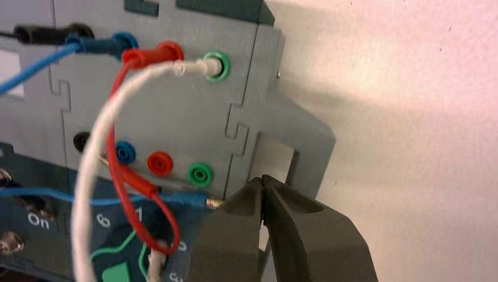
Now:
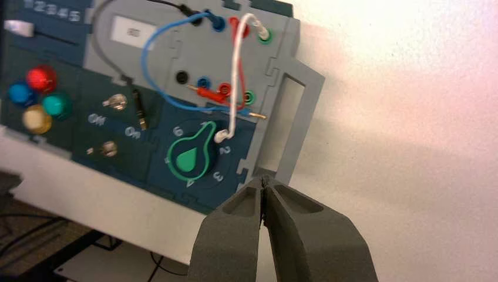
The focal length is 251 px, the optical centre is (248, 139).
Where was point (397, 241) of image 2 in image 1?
out of view
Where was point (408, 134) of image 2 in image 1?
[457, 169]
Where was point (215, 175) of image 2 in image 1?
[172, 277]
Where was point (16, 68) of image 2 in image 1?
out of view
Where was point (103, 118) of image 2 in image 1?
out of view
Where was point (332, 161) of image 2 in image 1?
[342, 207]
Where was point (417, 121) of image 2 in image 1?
[473, 152]
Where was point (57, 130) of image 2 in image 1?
out of view
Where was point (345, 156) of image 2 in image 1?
[361, 200]
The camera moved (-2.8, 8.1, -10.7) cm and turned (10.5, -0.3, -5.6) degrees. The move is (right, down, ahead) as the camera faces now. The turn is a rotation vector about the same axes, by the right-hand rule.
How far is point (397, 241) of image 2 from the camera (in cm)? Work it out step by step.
Same point in image 1: out of view, so can't triangulate
Depth by eye ≈ 31.2 cm
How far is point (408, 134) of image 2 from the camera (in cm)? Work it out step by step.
Same point in image 1: (457, 169)
Lens distortion: small
Corrected for the turn = (457, 169) rotated by (-10.5, 0.3, 5.6) degrees = (463, 239)
Shift in y = 239 - 134 = 105 px
Pixels from centre = 239 - 139 = 100 px
Depth = (focal length * move down - pixels from centre * move ahead) / shift = (251 * 8.1 - 100 * (-10.7)) / 105 = (2033.1 - (-1070)) / 105 = 3103.1 / 105 = 29.6 cm
